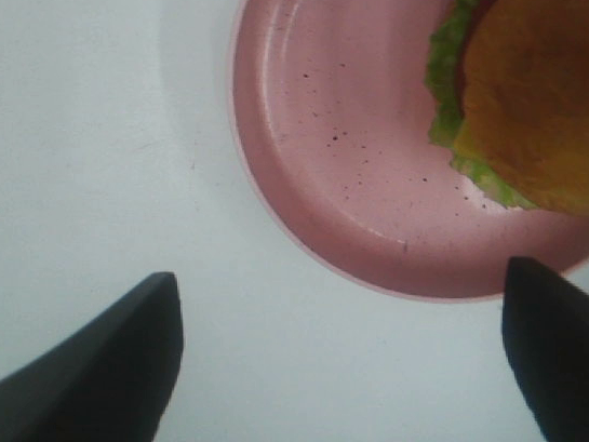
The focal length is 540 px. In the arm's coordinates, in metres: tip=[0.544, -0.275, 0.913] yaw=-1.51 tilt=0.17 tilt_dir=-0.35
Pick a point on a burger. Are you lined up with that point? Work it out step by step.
Burger: pixel (552, 71)
Going straight down, the gripper lands at: (313, 177)
Offset right in the image ≈ 0.073 m
Offset up in the image ≈ 0.057 m
Image right, in the arm's axes = (cos(yaw), sin(yaw)) = (cos(-1.51), sin(-1.51)) = (0.061, -0.998)
Image up, in the arm's axes = (-sin(yaw), cos(yaw)) = (0.998, 0.061)
Move = offset right · image right + offset up · image up = 0.073 · (0.061, -0.998) + 0.057 · (0.998, 0.061) = (0.061, -0.069) m
Goal = tip + move = (0.544, -0.275) + (0.061, -0.069) = (0.605, -0.344) m
Distance to move = √(0.061² + (-0.069)²) = 0.092 m
Lined up (within 0.02 m)? 0.092 ≥ 0.02, so no
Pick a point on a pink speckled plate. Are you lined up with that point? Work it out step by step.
Pink speckled plate: pixel (346, 3)
Going straight down, the gripper lands at: (313, 177)
Offset right in the image ≈ 0.014 m
Offset up in the image ≈ 0.083 m
Image right, in the arm's axes = (cos(yaw), sin(yaw)) = (cos(-1.51), sin(-1.51)) = (0.061, -0.998)
Image up, in the arm's axes = (-sin(yaw), cos(yaw)) = (0.998, 0.061)
Move = offset right · image right + offset up · image up = 0.014 · (0.061, -0.998) + 0.083 · (0.998, 0.061) = (0.084, -0.009) m
Goal = tip + move = (0.544, -0.275) + (0.084, -0.009) = (0.628, -0.284) m
Distance to move = √(0.084² + (-0.009)²) = 0.084 m
Lined up (within 0.02 m)? 0.084 ≥ 0.02, so no
